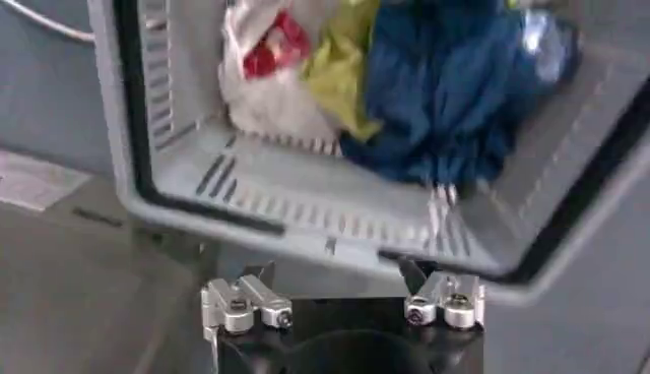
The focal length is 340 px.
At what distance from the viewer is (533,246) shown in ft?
1.227

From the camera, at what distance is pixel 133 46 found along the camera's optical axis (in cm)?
29.1

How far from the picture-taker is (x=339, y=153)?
509 mm

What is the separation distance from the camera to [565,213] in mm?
346

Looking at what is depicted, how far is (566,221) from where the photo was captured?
344mm

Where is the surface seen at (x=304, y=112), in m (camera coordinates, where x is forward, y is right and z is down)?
(0.484, -0.031, -0.114)

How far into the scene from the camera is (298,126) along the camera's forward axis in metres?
0.496

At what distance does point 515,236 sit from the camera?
39.7 cm

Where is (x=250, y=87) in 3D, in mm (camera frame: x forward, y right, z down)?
(472, -107, -146)

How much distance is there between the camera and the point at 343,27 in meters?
0.416

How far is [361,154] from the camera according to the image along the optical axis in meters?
0.487

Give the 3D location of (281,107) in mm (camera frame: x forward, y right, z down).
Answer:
(483, -64, -121)

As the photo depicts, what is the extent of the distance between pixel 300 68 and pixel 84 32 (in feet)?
1.078
